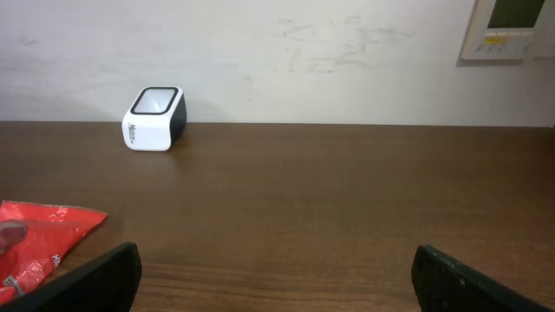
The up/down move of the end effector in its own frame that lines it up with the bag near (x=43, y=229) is 13cm down.
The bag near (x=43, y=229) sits 33cm from the gripper's fingertips.
